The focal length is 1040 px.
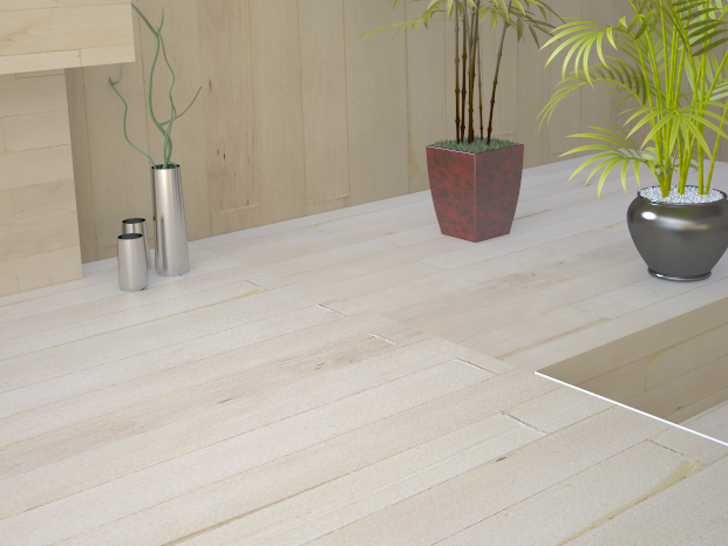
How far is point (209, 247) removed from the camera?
3.01 m

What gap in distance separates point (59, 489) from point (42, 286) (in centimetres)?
111

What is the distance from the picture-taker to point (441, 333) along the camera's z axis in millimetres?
2289

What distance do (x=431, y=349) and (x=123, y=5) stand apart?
39.5 inches

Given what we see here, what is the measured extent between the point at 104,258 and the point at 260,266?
47 cm

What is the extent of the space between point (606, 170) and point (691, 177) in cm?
144

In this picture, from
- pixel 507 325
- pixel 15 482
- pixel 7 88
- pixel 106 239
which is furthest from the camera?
pixel 106 239

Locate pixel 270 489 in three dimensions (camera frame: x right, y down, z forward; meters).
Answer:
(-0.15, 0.33, 1.65)

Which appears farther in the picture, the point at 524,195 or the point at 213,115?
the point at 524,195

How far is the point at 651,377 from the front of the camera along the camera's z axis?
2338mm

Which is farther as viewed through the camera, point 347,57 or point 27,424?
point 347,57

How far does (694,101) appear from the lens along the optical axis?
2.51 metres

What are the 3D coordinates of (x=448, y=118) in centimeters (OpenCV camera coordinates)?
(30, -55, 366)

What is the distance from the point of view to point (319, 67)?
3252 mm

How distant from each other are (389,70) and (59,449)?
2.01 metres

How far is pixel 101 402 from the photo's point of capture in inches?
77.9

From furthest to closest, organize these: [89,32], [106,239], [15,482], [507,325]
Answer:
[106,239] > [507,325] > [89,32] > [15,482]

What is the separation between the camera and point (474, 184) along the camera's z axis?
290 cm

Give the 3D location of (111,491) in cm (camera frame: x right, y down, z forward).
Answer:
(-40, 34, 165)

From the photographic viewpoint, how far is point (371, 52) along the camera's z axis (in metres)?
3.37

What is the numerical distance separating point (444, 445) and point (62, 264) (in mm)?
1340

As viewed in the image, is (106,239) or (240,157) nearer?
(106,239)

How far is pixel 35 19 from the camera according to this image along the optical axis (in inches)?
83.0
